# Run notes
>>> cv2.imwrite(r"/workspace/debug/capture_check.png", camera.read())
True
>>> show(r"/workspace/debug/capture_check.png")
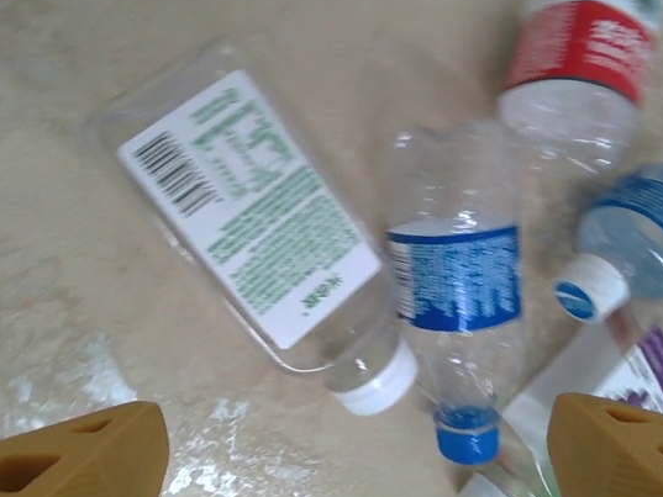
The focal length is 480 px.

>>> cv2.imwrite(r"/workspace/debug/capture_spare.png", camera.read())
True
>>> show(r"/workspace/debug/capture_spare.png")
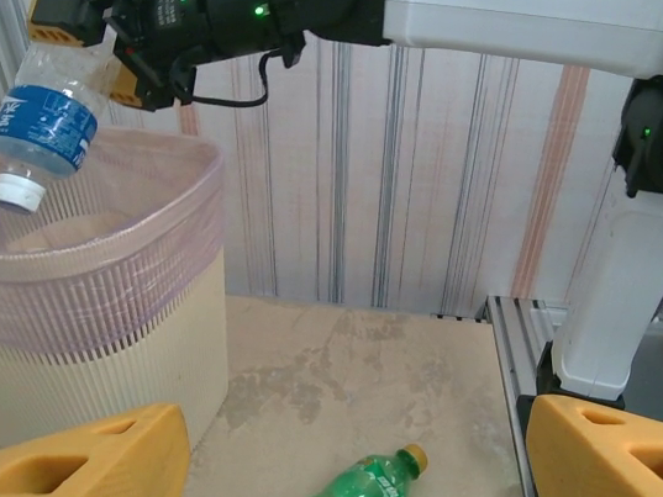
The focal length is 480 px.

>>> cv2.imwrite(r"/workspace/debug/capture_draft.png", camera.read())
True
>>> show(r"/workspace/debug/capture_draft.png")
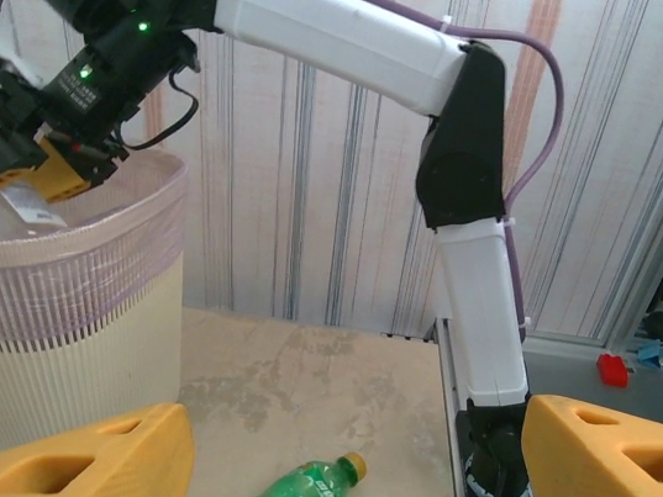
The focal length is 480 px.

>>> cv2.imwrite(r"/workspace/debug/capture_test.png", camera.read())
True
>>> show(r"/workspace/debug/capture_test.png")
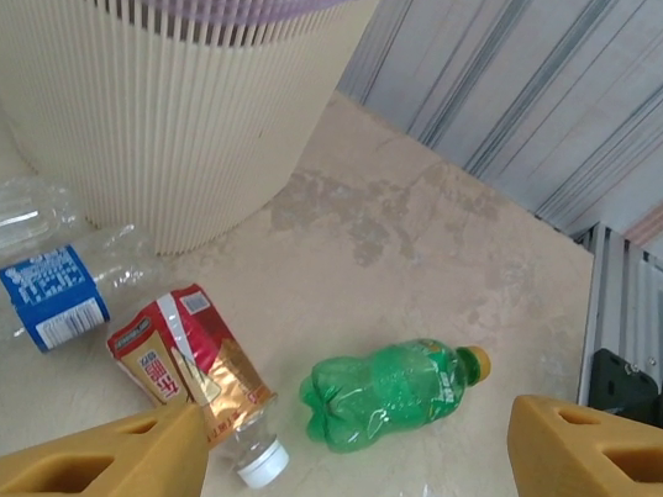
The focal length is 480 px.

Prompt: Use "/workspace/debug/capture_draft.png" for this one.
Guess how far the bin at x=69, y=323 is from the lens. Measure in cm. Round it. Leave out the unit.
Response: 38

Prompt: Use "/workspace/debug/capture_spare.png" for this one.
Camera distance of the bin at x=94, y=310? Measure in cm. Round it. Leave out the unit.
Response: 35

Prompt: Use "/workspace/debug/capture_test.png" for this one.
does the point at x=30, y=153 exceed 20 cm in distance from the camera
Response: Yes.

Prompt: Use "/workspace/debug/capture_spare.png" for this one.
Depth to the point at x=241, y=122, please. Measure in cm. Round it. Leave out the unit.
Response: 70

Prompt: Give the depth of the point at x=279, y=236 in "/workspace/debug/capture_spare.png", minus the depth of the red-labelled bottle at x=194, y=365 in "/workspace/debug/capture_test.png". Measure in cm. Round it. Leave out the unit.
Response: 51

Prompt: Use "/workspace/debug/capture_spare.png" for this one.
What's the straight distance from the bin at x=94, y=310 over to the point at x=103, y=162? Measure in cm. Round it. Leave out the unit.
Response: 25

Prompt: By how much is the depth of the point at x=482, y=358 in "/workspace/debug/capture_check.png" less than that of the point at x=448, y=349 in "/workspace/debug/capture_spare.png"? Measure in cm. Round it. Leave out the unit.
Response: 47

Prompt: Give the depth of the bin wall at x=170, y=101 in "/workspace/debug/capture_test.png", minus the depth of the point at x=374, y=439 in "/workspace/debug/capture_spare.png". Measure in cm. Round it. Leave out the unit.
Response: -29

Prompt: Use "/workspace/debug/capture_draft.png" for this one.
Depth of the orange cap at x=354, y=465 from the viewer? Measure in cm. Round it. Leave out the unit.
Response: 51

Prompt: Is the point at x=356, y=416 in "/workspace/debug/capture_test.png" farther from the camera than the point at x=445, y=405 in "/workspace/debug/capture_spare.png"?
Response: No.

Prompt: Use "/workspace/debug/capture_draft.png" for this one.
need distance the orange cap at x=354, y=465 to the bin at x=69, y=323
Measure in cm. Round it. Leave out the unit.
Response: 31

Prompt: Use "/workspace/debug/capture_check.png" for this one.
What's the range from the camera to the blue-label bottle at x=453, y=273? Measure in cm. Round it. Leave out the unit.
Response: 19

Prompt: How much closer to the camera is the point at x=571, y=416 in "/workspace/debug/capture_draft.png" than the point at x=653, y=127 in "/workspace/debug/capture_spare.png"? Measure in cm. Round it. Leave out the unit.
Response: 21

